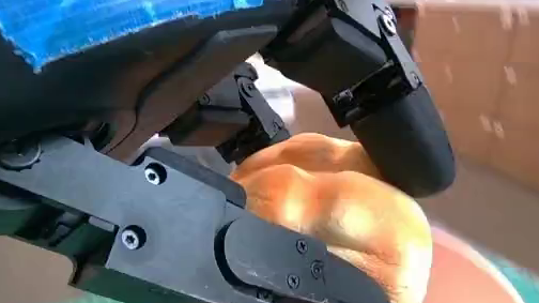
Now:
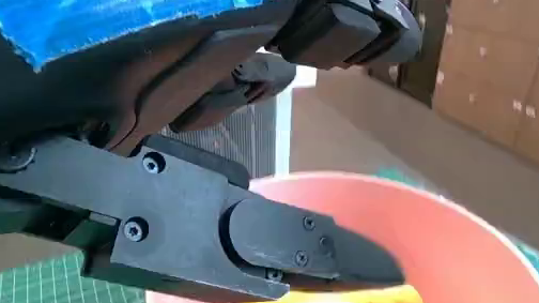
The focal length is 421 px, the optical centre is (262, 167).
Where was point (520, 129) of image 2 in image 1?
[490, 145]
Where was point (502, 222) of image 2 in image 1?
[483, 237]
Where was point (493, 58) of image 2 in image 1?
[460, 79]
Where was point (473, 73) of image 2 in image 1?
[442, 94]
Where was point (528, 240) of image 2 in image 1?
[511, 253]
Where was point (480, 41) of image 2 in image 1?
[446, 61]
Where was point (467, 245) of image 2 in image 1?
[456, 279]
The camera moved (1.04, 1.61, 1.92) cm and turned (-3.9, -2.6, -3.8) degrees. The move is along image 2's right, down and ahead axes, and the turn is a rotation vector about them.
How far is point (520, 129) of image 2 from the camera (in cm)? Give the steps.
Match in image 1: (490, 145)
Lens distortion: small
Without the rotation = (490, 145) rotated by (3.9, 2.6, 3.8) degrees = (518, 131)
Shift in x = 518 − 520 = -2 px, too small to triangulate
Estimated depth ≈ 211.2 cm
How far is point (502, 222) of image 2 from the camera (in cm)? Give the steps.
Match in image 1: (483, 237)
Lens distortion: small
Without the rotation = (483, 237) rotated by (3.9, 2.6, 3.8) degrees = (501, 225)
Shift in y = 225 − 222 = 3 px, too small to triangulate
Estimated depth ≈ 161.5 cm
